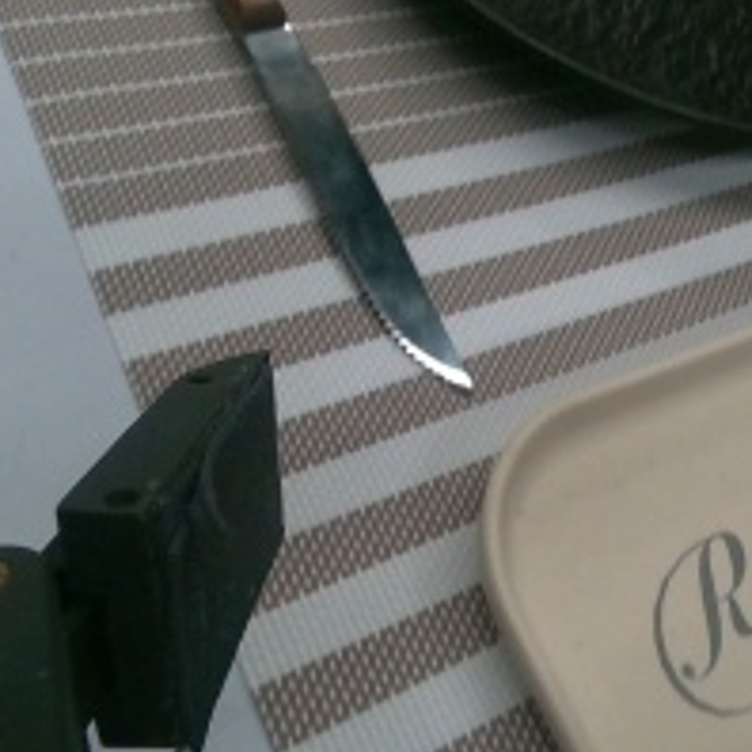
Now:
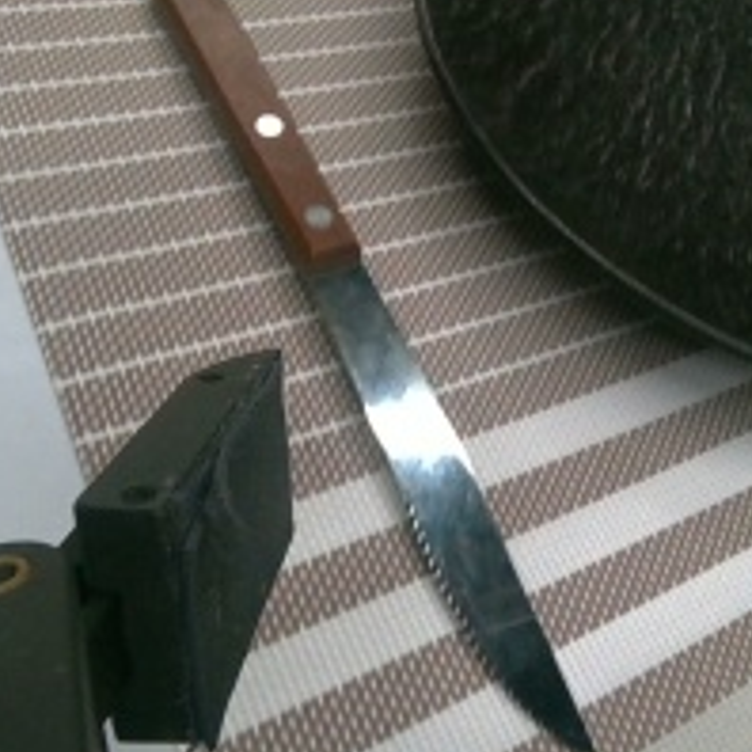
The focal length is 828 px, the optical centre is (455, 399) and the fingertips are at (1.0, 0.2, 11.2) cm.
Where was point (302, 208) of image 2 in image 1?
out of view
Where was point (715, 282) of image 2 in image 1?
[604, 54]
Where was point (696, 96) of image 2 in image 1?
out of view
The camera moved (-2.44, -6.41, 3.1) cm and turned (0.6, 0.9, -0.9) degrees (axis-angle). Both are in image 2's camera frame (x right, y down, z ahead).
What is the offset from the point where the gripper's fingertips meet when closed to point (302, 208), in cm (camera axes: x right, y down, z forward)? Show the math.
In image 1: out of view, so can't triangulate
Estimated depth ≈ 17.5 cm
Right of the camera = (x - centre x) * depth / focal length = (302 - 455) * 17.5 / 828 = -3.2 cm
Down from the camera = (y - centre y) * depth / focal length = (208 - 399) * 17.5 / 828 = -4.0 cm
Offset = (right, down, depth) - fingertips = (-3.2, -4.0, 17.5) - (1.0, 0.2, 11.2) = (-4.2, -4.2, 6.3) cm
Between the fingers? no
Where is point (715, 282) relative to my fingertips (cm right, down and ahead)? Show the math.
In image 1: (604, 54)
Lens distortion: small
With the camera's turn undone = (604, 54) rotated by (-0.6, -0.9, 0.9) degrees = (595, 67)
Disparity in y = 67 - 282 = -215 px
Pixels from centre = 67 - 399 = -332 px
Depth = (focal length * move down - pixels from centre * move ahead) / disparity = (828 * (-6.41) - (-332) * 3.1) / (-215) = (-5307.48 - (-1029.2)) / (-215) = -4278.28 / (-215) = 19.9 cm
Right of the camera = (x - centre x) * depth / focal length = (715 - 455) * 19.9 / 828 = 6.2 cm
Down from the camera = (y - centre y) * depth / focal length = (282 - 399) * 19.9 / 828 = -2.8 cm
Offset = (right, down, depth) - fingertips = (6.2, -2.8, 19.9) - (1.0, 0.2, 11.2) = (5.2, -3.0, 8.7) cm
Between the fingers? no
